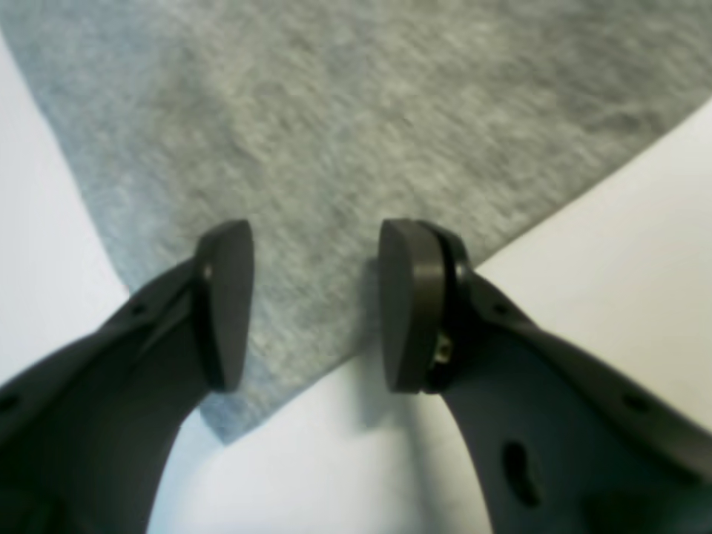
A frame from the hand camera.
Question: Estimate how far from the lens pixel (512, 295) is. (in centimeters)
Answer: around 10.9 cm

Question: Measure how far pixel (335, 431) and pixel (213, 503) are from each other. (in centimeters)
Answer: around 5.4 cm

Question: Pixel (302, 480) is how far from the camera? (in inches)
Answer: around 4.8 in

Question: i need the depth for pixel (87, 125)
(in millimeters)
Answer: around 156 mm

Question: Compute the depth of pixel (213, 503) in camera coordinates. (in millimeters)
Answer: around 132 mm

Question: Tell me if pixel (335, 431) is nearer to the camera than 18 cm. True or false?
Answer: true

